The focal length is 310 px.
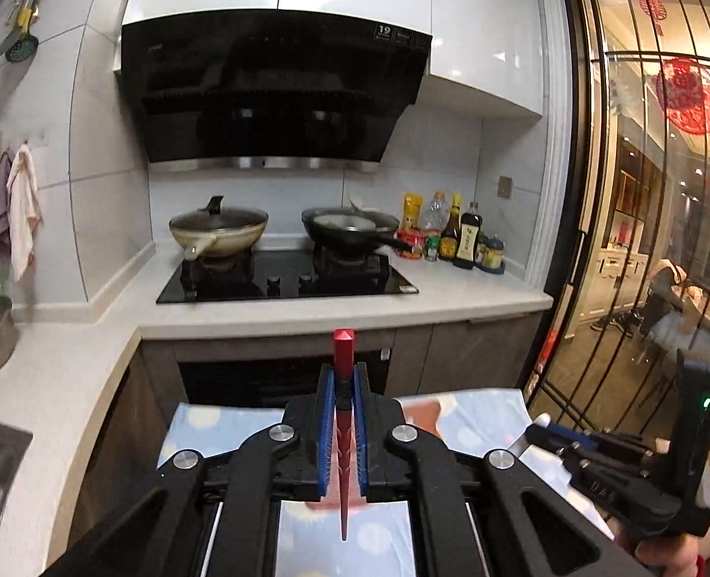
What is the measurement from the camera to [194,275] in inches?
34.35

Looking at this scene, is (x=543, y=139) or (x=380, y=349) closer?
(x=380, y=349)

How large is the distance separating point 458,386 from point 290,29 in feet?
4.100

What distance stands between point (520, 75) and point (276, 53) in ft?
2.782

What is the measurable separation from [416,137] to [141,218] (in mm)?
1168

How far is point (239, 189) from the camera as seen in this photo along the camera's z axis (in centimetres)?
111.8

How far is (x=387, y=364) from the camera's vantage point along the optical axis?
2.960ft

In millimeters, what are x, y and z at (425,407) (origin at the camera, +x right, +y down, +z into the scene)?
(97, 161, 400)

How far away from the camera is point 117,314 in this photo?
2.108ft

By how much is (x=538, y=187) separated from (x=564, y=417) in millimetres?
927

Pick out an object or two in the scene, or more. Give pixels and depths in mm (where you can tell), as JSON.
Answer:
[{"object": "red chopstick", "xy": [344, 357]}, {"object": "holder", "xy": [421, 408], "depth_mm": 400}, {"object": "black hob", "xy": [287, 275]}]

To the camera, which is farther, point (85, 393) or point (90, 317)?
point (90, 317)

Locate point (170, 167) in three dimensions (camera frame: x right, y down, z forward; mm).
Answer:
(-680, -453, 955)

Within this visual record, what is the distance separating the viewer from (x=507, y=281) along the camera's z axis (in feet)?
3.703

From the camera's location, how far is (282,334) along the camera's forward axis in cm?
74.6

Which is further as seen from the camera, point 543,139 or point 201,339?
point 543,139

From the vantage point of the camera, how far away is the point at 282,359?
79.1 cm

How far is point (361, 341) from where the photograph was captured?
2.750 ft
